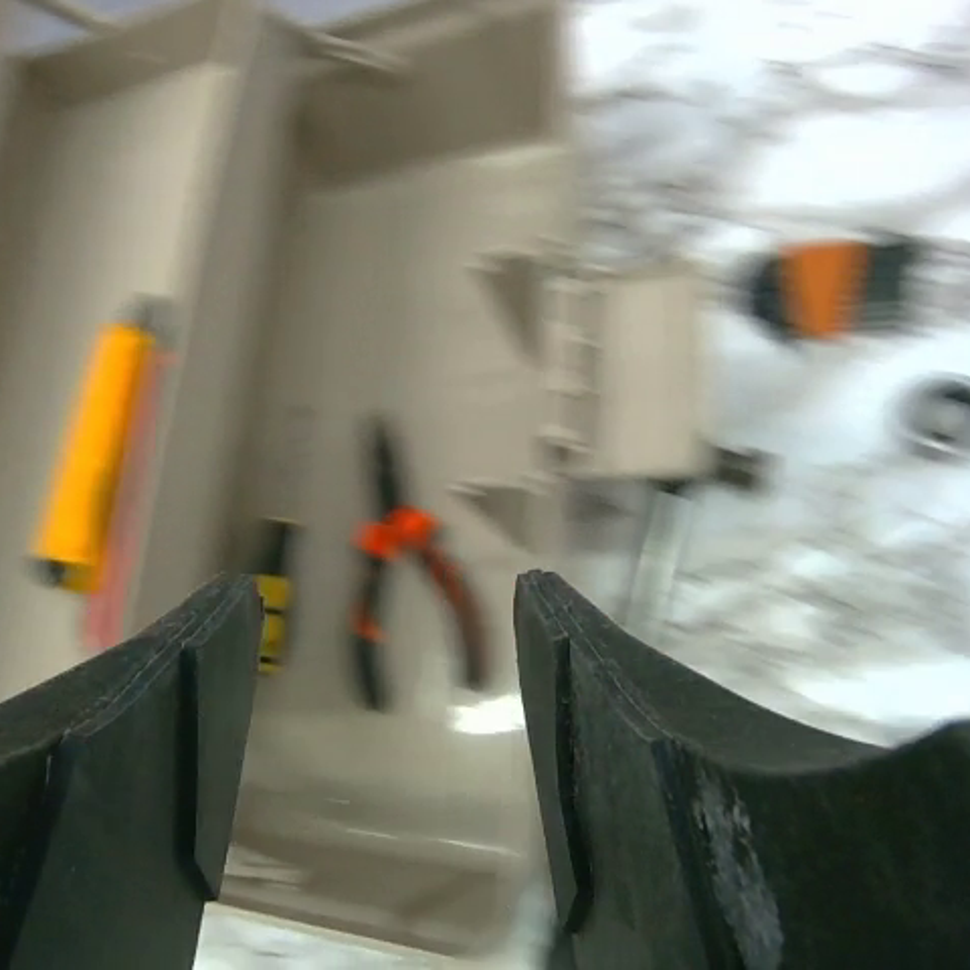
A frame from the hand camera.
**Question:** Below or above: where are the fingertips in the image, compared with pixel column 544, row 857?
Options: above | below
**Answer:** above

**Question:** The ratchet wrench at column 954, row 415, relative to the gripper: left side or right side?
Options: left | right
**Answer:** right

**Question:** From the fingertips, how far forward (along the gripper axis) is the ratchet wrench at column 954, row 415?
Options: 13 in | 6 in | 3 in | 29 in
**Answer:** 6 in

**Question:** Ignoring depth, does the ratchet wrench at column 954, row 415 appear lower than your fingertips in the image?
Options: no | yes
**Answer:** no

